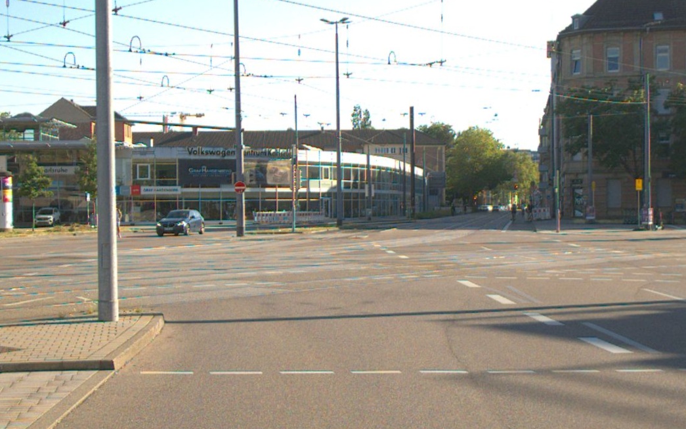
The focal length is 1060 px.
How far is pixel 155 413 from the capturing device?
8.11m

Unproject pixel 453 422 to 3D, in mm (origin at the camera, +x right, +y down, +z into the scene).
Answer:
(824, 1485, 8009)

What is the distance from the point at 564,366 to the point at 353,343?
106 inches

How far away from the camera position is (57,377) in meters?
9.62

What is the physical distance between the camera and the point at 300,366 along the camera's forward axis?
10700 millimetres

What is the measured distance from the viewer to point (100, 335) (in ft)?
39.4

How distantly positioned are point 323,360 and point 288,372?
855mm

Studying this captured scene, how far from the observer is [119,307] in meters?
16.6

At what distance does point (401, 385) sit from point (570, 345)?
402 cm

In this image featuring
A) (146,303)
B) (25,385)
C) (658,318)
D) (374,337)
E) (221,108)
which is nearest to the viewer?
(25,385)

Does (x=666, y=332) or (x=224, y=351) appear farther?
(x=666, y=332)

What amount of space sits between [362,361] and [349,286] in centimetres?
945

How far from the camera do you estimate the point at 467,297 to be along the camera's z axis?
19.0 m

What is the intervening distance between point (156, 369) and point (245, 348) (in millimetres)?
1760

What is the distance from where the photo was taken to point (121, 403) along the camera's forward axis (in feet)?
27.8

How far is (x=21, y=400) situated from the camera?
27.6 feet

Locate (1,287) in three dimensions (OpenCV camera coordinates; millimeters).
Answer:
(-6861, 1401, 21060)

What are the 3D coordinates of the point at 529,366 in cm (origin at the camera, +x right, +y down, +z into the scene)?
(193, 150, 1107)

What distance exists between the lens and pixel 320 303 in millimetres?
17640

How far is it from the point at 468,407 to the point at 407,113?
41188 millimetres

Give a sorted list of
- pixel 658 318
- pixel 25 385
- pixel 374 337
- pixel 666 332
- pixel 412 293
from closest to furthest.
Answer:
pixel 25 385
pixel 374 337
pixel 666 332
pixel 658 318
pixel 412 293

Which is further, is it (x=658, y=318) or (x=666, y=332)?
(x=658, y=318)

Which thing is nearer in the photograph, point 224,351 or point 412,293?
point 224,351
